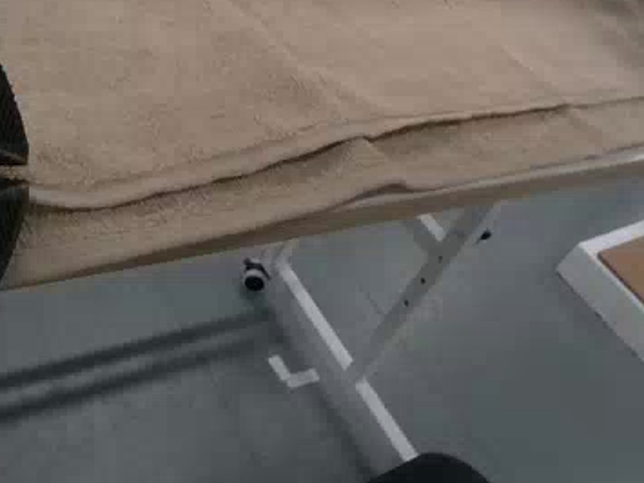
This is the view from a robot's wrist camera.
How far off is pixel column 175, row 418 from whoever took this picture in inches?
44.1
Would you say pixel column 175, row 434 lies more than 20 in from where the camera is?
yes
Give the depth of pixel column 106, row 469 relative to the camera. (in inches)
40.2
